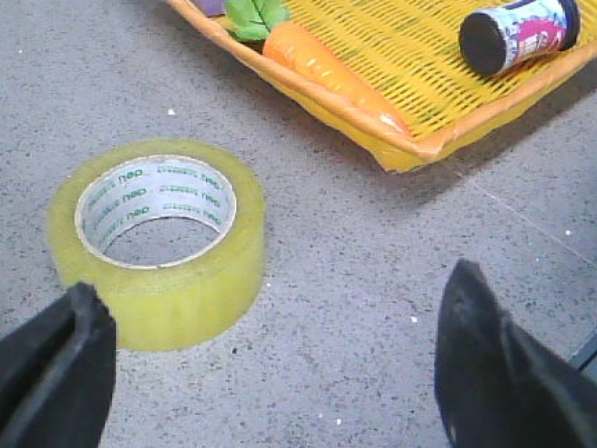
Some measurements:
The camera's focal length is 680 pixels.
Q1. Measure the spot at <536, 248> to the spot at <420, 50>, straight line. I need it in metres.
A1. 0.200

Q2. Distance between the spot at <524, 317> and the spot at <278, 322> please
I need it in metres.
A2. 0.131

Q3. I'd like the distance from the camera to the spot at <524, 317>. I need it in metres.
A3. 0.367

Q4. Find the distance between the spot at <520, 190> and the spot at <546, 364>. I need it in metres.
A4. 0.366

Q5. Out of the spot at <546, 364> and the spot at <420, 50>, which is closer in?
A5. spot at <546, 364>

Q6. How far is the spot at <536, 248> from where the picture was taken (metres)?
A6. 0.400

